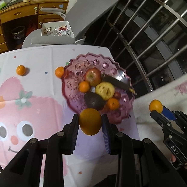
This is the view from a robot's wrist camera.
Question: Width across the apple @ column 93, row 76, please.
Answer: 2.5 inches.

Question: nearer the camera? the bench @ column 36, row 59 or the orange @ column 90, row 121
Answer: The orange.

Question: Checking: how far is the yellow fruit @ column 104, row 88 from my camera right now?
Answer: 12.2 inches.

